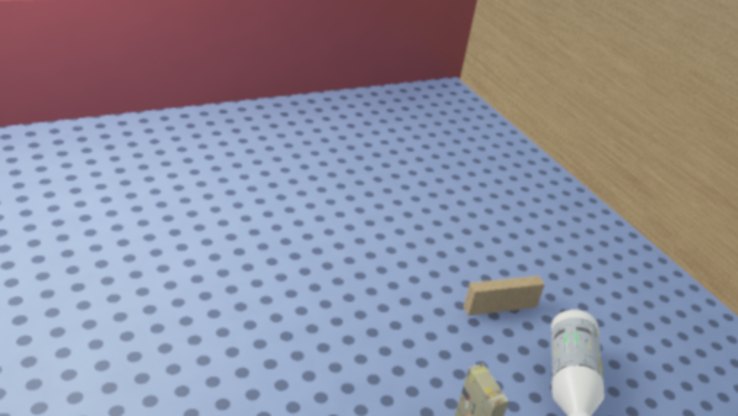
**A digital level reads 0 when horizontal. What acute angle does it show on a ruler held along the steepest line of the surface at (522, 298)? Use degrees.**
90 deg

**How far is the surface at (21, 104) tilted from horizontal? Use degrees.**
90 deg

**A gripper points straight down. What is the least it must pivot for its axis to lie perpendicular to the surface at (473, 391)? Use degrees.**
90 deg

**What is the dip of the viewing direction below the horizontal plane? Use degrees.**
36 deg

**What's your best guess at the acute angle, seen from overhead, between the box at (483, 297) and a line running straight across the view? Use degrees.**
15 deg

